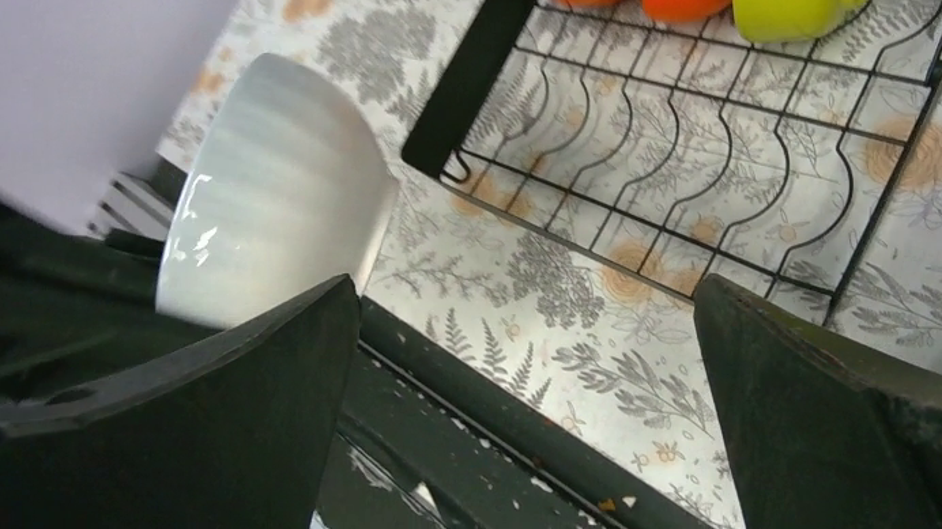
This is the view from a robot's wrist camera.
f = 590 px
### What forward advance puts the fingertips level with the white bowl at (287,199)?
5 centimeters

### Align with the white bowl at (287,199): left or right?
Left

